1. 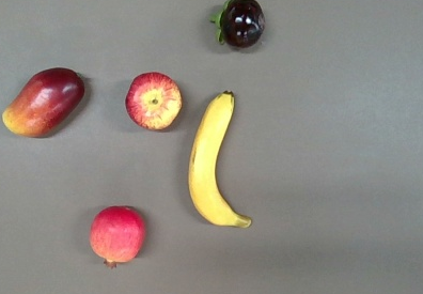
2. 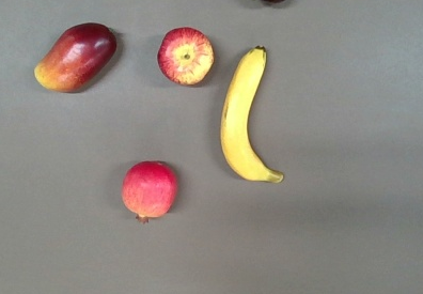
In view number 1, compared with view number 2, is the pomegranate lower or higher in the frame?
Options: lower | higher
lower
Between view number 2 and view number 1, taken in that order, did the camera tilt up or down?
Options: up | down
up
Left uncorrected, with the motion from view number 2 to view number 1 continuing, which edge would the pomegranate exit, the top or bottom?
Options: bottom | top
bottom
